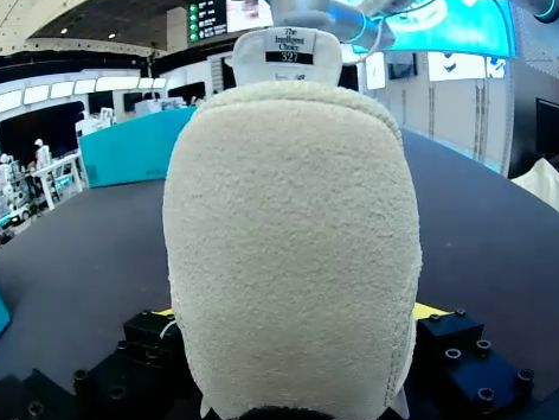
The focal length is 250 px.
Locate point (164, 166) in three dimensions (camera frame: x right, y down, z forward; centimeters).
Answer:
(-24.2, -8.7, 47.8)

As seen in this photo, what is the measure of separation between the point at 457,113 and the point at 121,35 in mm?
8152

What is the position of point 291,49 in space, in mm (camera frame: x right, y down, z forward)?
(6, -108, 144)

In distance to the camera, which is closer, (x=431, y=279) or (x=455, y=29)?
(x=431, y=279)

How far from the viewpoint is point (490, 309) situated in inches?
4.37

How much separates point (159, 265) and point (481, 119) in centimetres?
401.7

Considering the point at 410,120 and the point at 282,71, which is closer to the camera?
the point at 282,71

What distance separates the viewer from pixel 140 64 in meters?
5.43

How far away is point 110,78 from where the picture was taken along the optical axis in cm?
473.7

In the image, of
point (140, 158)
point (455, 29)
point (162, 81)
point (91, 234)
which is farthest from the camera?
point (162, 81)

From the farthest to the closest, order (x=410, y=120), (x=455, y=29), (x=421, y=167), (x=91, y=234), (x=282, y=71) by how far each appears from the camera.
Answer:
(x=410, y=120), (x=455, y=29), (x=421, y=167), (x=91, y=234), (x=282, y=71)

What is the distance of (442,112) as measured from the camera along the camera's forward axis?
3449 millimetres

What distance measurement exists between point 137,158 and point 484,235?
23.71 inches

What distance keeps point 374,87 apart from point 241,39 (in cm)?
601.3

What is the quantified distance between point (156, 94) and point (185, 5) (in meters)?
2.67

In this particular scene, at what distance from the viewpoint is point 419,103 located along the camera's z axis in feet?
13.29

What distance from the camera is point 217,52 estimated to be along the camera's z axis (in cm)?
533.1

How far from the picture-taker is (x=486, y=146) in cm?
255.8

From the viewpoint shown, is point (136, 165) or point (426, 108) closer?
point (136, 165)

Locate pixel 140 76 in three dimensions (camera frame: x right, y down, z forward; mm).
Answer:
(-4014, -3655, 5526)

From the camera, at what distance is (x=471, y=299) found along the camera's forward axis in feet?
0.41

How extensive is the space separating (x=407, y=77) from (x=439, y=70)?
99.1 cm

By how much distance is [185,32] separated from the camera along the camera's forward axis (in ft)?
16.36
